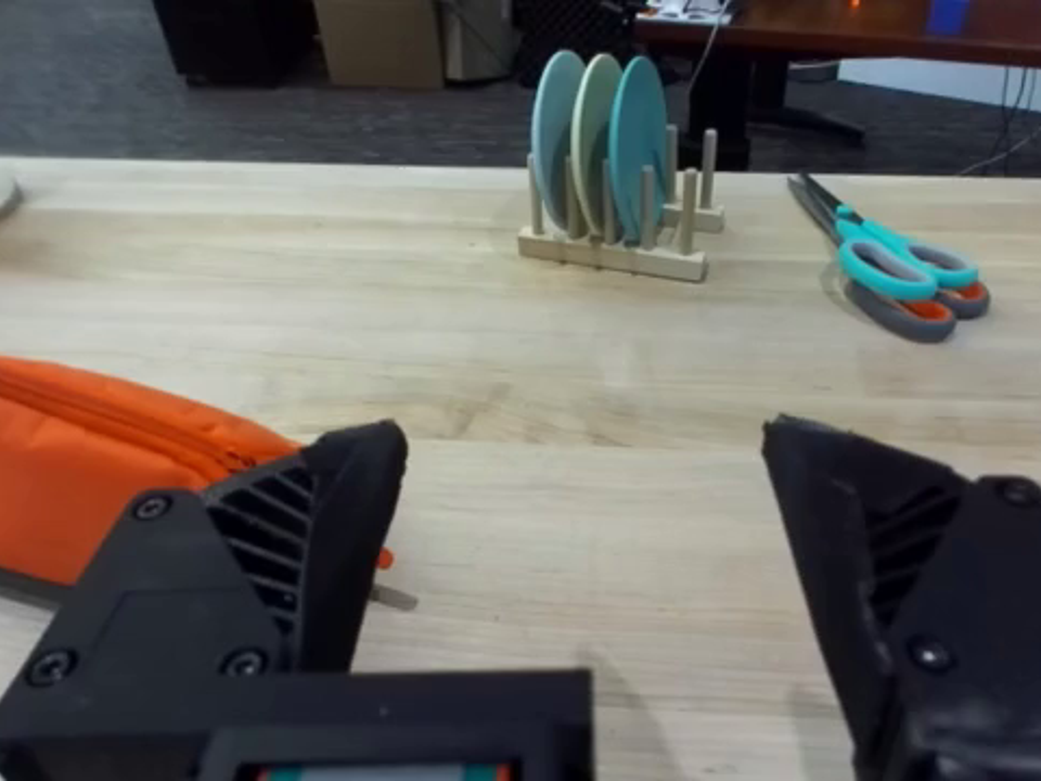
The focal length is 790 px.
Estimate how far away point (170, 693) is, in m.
0.104
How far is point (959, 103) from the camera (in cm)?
286.8
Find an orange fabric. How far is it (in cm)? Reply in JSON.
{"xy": [22, 443], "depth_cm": 30.8}
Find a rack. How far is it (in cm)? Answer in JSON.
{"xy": [664, 257], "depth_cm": 50.8}
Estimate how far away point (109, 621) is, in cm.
11.7
